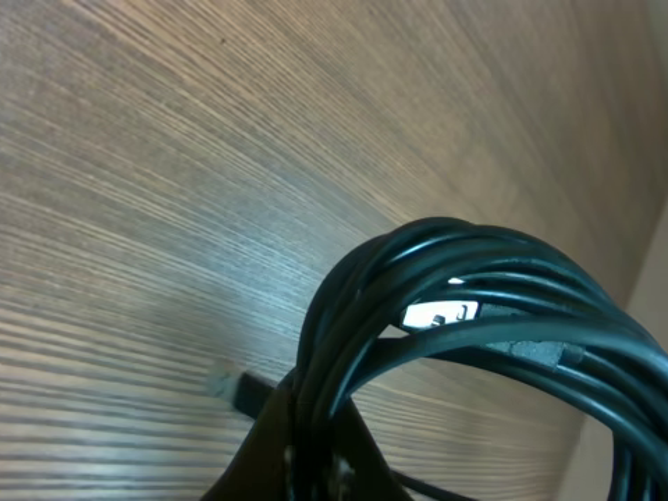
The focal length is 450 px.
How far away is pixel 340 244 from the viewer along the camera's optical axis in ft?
0.992

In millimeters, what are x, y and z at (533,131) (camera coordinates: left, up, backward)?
(-191, 114, -440)

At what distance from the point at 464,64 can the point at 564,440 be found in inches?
24.13

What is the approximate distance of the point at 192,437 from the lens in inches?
10.14

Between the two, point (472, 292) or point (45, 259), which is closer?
point (472, 292)

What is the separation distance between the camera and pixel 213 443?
0.268 meters

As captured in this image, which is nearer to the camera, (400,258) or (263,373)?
(400,258)

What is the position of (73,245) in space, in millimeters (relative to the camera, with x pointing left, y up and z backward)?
(116, 2, -195)

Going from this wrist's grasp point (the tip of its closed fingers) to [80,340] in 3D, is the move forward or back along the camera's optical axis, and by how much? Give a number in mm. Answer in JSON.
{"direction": "forward", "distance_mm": 110}

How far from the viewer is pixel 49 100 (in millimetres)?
179

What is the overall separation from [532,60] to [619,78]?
215 mm

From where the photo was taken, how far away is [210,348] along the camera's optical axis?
0.253m

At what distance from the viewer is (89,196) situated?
0.196 m

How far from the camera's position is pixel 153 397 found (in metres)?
0.236

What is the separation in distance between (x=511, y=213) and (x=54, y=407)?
40.2 centimetres

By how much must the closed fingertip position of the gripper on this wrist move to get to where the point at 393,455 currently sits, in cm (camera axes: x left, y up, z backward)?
(-5.7, -14.8, -30.5)

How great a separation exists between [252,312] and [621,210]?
602mm

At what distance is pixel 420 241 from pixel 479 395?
17.17 inches

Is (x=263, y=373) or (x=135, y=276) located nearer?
(x=135, y=276)

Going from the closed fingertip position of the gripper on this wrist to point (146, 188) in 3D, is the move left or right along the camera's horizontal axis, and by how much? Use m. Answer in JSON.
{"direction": "left", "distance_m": 0.084}

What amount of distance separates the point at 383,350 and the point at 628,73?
635mm

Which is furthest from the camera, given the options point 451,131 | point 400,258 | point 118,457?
point 451,131

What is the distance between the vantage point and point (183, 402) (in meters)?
0.249

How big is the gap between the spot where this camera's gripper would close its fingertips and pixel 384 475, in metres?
0.037

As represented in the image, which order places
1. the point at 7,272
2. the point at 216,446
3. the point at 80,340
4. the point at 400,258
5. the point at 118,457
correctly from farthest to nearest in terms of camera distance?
the point at 216,446 > the point at 118,457 > the point at 80,340 > the point at 7,272 > the point at 400,258

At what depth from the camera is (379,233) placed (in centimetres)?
32.6

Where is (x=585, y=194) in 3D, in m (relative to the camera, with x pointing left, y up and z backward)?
(-0.302, 0.068, -0.554)
